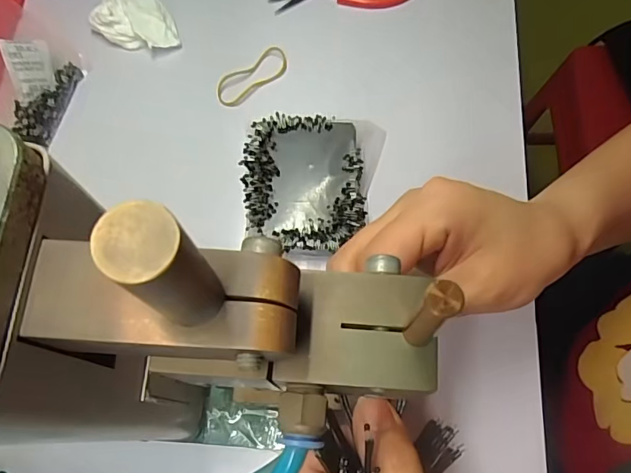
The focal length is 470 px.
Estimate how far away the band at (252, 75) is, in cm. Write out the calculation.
Edge pixels: (217, 99), (285, 54)
Real size: about 5.6 cm
Size in pixels = sqrt((285 - 217)^2 + (99 - 54)^2) = 82 px
Depth = focal length * real size / size in pixels = 470 * 5.6 / 82 = 32.1 cm
